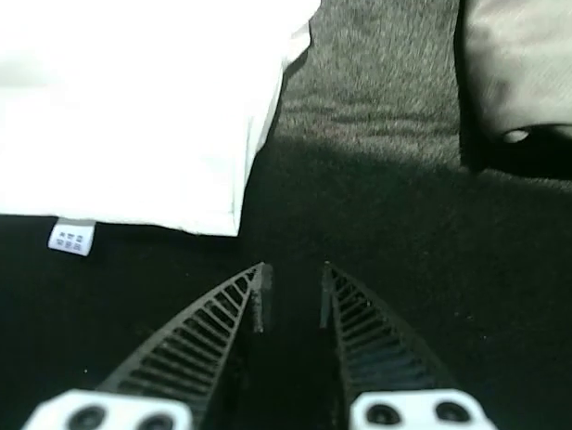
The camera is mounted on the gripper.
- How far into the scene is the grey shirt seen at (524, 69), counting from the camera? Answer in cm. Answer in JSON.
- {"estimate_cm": 15.1}
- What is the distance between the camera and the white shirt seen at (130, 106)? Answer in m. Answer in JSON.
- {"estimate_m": 0.166}
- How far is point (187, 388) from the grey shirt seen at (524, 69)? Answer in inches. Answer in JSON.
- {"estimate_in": 6.0}
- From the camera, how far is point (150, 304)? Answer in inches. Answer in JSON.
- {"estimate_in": 7.1}
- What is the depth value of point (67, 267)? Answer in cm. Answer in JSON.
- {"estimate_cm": 17.8}
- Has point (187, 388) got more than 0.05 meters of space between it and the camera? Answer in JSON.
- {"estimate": true}
